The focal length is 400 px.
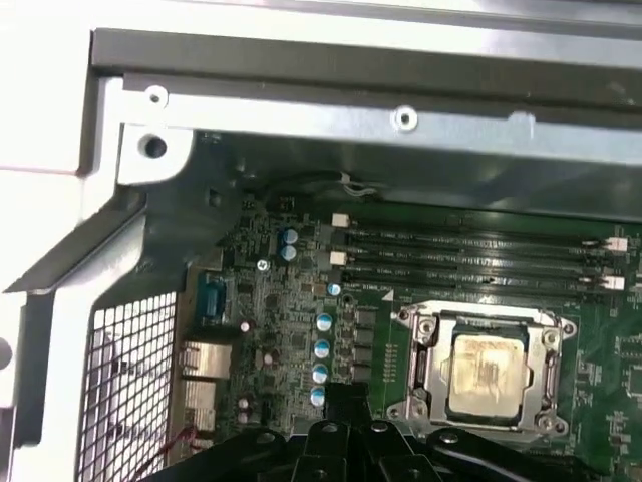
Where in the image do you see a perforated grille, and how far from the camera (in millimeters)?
[131, 393], 153 millimeters

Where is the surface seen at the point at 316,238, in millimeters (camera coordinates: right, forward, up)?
(-1, 227, 4)

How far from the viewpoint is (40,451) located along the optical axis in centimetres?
9.5

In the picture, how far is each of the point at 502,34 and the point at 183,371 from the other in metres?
0.277

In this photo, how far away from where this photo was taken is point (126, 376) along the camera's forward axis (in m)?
0.148

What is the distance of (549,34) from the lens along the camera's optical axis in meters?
0.252

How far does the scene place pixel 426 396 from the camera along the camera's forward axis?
0.222m

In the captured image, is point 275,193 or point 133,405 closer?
point 133,405

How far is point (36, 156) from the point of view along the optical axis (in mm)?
80

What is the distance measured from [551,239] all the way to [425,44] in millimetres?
143

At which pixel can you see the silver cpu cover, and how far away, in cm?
(549, 353), 21.9 cm

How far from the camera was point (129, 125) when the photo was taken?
0.081 metres

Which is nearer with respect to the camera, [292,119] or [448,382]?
[292,119]

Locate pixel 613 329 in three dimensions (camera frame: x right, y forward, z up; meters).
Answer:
(0.168, 0.224, -0.048)

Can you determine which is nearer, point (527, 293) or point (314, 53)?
point (314, 53)

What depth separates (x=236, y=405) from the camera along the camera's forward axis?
0.223 m

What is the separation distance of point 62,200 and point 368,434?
0.319 feet

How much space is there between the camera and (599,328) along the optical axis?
224 millimetres
